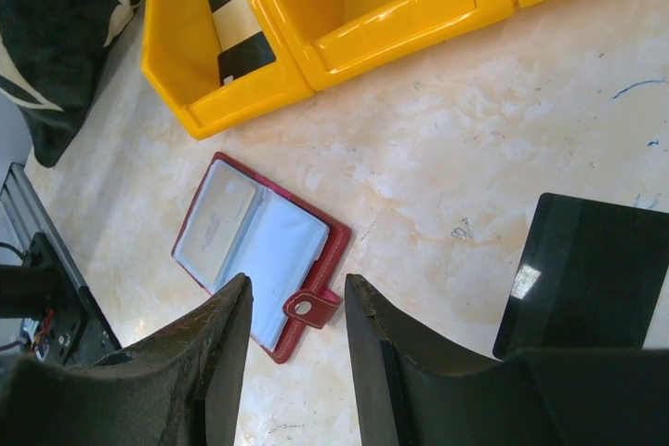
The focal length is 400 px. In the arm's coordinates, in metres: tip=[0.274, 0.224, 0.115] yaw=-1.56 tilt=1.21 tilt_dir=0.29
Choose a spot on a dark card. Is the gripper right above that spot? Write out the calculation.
Dark card: at (586, 275)
Where the gripper would land: (407, 297)
Offset right in the image ~ 0.087 m
Offset up in the image ~ 0.006 m
Image right, in the arm's axes = (cos(yaw), sin(yaw)) = (cos(-1.56), sin(-1.56)) = (0.011, -1.000)
Image up, in the arm's axes = (-sin(yaw), cos(yaw)) = (1.000, 0.011)
Move = offset right * image right + offset up * image up = 0.087 * (0.011, -1.000) + 0.006 * (1.000, 0.011) = (0.007, -0.087) m
New position = tip + move = (0.274, 0.224) + (0.007, -0.087) = (0.281, 0.137) m
Length of the move = sqrt(0.007**2 + (-0.087)**2) = 0.087 m
Lined up (within 0.02 m)? 0.087 >= 0.02, so no
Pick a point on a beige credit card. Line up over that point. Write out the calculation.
Beige credit card: at (216, 218)
Where the gripper would land: (407, 297)
Offset right in the image ~ -0.154 m
Offset up in the image ~ 0.069 m
Image right, in the arm's axes = (cos(yaw), sin(yaw)) = (cos(-1.56), sin(-1.56)) = (0.011, -1.000)
Image up, in the arm's axes = (-sin(yaw), cos(yaw)) = (1.000, 0.011)
Move = offset right * image right + offset up * image up = -0.154 * (0.011, -1.000) + 0.069 * (1.000, 0.011) = (0.067, 0.155) m
New position = tip + move = (0.274, 0.224) + (0.067, 0.155) = (0.341, 0.379) m
Length of the move = sqrt(0.067**2 + 0.155**2) = 0.169 m
Already lined up (within 0.02 m)? 0.169 >= 0.02, so no
